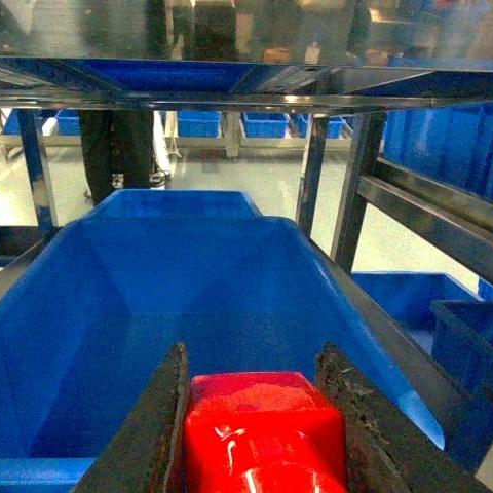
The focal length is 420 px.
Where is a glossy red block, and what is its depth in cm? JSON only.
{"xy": [263, 432], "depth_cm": 7.5}
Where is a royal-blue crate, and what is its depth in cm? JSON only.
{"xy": [136, 309], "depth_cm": 66.3}
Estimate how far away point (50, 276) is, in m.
0.475
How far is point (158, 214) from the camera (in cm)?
106.4
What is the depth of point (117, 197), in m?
0.985
